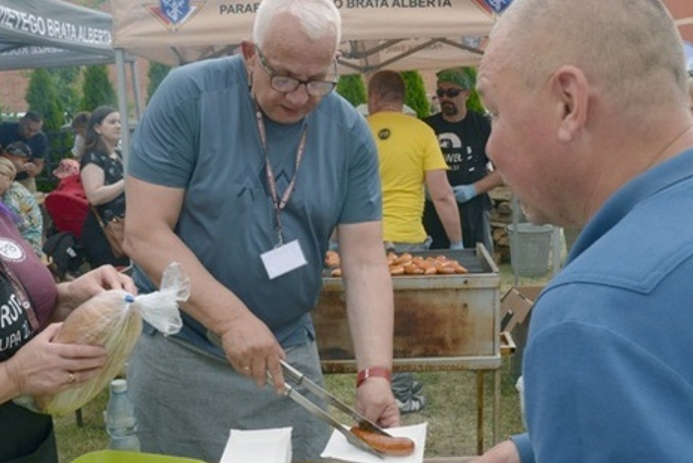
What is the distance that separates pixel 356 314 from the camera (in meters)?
2.42

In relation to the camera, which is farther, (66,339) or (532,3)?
(66,339)

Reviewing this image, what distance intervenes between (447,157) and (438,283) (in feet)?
8.63

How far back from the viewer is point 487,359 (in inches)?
155

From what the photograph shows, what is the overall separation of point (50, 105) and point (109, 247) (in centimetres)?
1199

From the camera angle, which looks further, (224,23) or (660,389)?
(224,23)

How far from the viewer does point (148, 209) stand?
222 centimetres

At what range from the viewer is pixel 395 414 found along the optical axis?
211 centimetres

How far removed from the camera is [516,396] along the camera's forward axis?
5433 millimetres

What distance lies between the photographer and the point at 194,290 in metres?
2.12

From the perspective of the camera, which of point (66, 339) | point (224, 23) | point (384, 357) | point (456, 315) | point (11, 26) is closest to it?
point (66, 339)

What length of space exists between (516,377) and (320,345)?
7.27 feet

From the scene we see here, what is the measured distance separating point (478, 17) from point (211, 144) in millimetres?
2837

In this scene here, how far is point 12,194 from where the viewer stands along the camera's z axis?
597 cm

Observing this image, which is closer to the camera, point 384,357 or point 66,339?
point 66,339

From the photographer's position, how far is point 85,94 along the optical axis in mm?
16569

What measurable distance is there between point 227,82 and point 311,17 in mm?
369

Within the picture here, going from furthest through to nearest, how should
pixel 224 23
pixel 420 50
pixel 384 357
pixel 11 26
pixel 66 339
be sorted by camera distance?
pixel 420 50
pixel 11 26
pixel 224 23
pixel 384 357
pixel 66 339

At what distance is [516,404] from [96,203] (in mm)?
3265

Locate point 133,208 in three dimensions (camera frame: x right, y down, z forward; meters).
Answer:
(-0.59, -0.06, 2.25)

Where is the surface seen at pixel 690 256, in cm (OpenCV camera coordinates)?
(35, 2, 78)

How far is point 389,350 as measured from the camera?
2313 millimetres

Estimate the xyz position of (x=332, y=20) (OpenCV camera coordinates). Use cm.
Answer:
(-4, -56, 210)
